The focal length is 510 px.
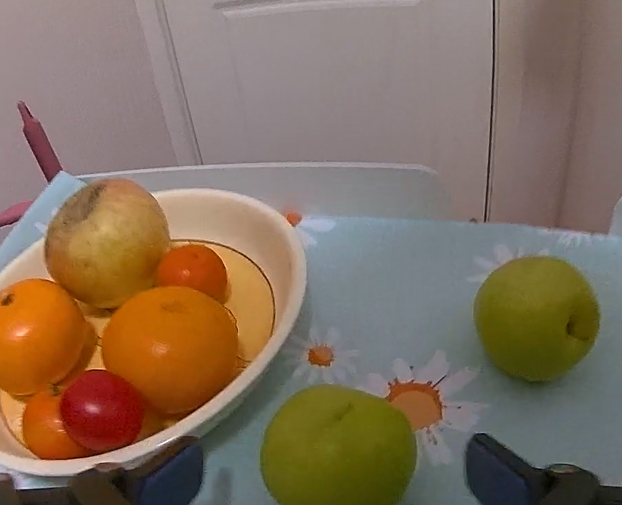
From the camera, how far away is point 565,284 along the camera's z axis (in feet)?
0.620

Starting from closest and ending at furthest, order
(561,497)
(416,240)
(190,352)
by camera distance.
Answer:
(561,497)
(190,352)
(416,240)

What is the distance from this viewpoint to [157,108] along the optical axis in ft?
4.131

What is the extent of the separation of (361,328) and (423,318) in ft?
0.102

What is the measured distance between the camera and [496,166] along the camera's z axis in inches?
46.29

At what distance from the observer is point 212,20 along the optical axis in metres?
1.117

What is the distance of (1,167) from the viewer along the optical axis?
0.785 m

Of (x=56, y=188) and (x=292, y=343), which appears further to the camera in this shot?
(x=56, y=188)

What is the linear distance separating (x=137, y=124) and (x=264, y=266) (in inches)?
41.26

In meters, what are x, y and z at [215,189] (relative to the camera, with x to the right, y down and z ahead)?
(-0.062, -0.042, 0.331)

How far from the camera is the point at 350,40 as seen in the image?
42.52 inches

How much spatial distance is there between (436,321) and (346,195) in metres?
0.104

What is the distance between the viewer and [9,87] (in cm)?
78.1

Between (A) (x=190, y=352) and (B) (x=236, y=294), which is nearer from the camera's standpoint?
(A) (x=190, y=352)

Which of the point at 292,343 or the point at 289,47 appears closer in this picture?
the point at 292,343

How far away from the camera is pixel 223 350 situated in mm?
200

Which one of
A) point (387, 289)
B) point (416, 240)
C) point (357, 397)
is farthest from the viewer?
point (416, 240)

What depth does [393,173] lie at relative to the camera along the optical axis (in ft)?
0.981

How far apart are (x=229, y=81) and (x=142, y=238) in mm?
1049

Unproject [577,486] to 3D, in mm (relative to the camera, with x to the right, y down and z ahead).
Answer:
(51, 43, 81)

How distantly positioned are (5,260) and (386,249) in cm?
23.7

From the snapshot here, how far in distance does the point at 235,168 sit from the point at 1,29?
2.442 ft

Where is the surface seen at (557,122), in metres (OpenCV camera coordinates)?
(0.555, -0.316, 1.060)
